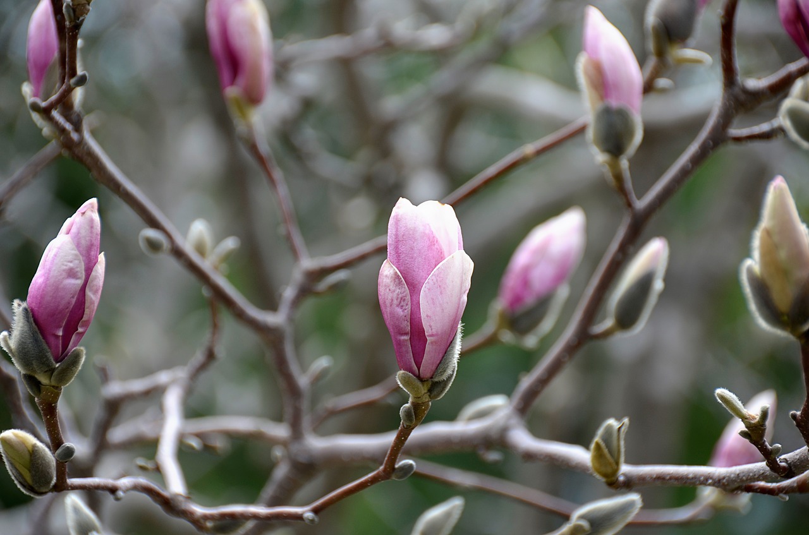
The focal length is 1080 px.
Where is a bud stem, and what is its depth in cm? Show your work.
Location: (54, 431)
Opposite edges: (47, 387), (62, 489)
Size in the image = sqrt((62 - 47)**2 + (489 - 387)**2) = 103 px
Actual size ~ 3.4 cm
Distance from the camera = focal length * actual size / size in the image = 1080 * 3.4 / 103 = 35.7 cm
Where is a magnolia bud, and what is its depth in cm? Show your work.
Location: (611, 88)
Opposite edges: (596, 9), (620, 158)
Size in the image = sqrt((620 - 596)**2 + (158 - 9)**2) = 151 px
Actual size ~ 6.1 cm
Distance from the camera = focal length * actual size / size in the image = 1080 * 6.1 / 151 = 43.6 cm
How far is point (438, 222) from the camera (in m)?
0.339
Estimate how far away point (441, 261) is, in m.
0.342
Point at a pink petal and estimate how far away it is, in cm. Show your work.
Location: (444, 307)
Opposite edges: (425, 378), (459, 251)
Size in the image = sqrt((459 - 425)**2 + (378 - 251)**2) = 131 px
Actual size ~ 4.2 cm
Distance from the camera = focal length * actual size / size in the image = 1080 * 4.2 / 131 = 34.6 cm
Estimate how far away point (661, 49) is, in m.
0.457
